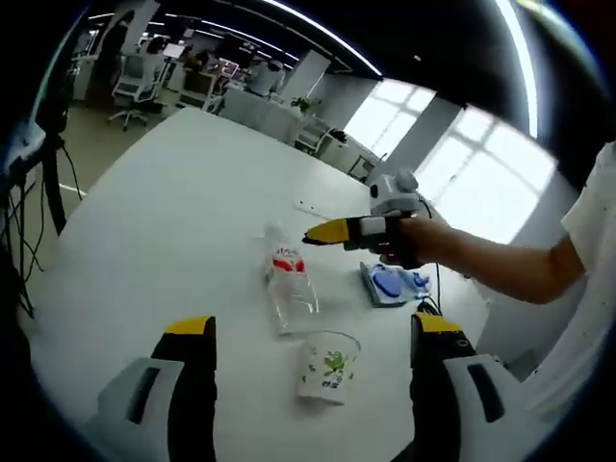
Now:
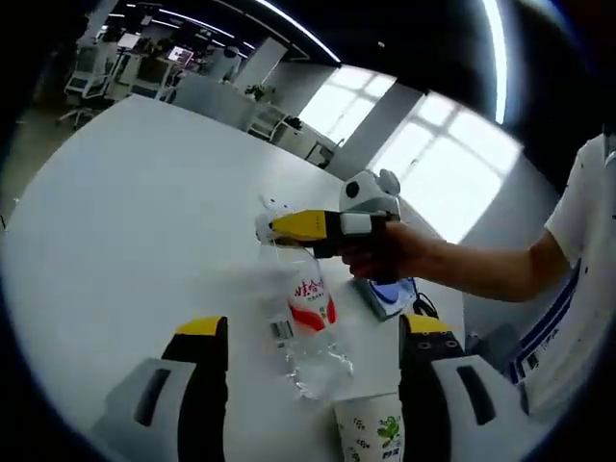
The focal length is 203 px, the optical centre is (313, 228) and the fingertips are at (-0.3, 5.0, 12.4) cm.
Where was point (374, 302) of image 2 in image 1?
[372, 291]
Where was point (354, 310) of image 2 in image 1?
[354, 299]
